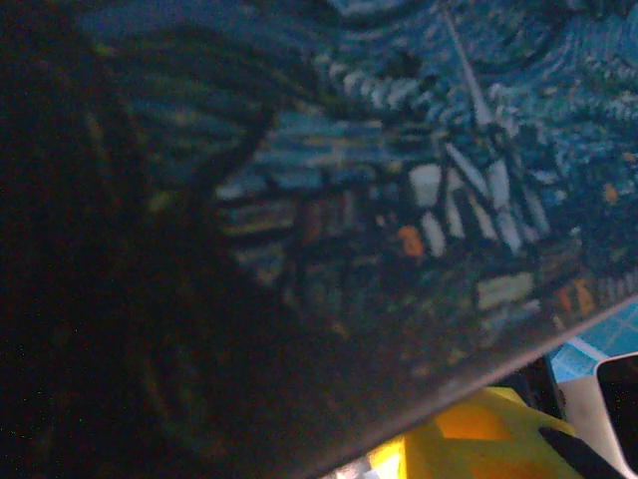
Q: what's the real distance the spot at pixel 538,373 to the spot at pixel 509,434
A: That's roughly 13.4 cm.
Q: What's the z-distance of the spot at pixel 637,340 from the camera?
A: Depth: 60.4 cm.
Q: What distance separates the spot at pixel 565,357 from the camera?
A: Roughly 61.8 cm from the viewpoint.
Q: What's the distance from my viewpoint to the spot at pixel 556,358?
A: The depth is 62.3 cm.
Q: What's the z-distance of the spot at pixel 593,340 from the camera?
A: The spot at pixel 593,340 sits about 60.3 cm away.
